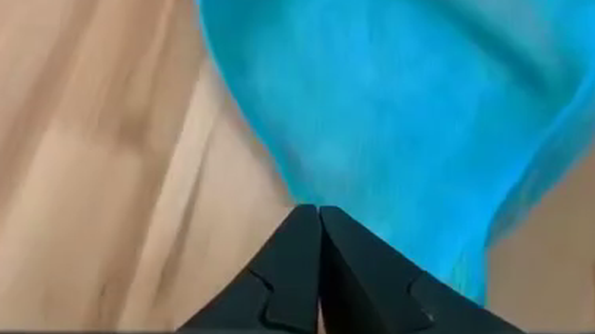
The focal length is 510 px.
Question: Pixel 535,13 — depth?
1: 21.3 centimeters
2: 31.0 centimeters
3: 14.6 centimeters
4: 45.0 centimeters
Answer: 1

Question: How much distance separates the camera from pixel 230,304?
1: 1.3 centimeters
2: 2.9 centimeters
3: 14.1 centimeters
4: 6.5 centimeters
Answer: 4

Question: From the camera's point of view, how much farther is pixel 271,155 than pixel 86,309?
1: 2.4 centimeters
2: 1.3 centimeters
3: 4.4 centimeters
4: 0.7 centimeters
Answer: 1

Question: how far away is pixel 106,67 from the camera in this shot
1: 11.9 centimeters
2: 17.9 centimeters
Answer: 2

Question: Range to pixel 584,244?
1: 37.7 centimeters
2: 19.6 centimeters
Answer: 2

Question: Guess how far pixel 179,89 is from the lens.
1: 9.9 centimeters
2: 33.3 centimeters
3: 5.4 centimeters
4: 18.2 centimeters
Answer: 4

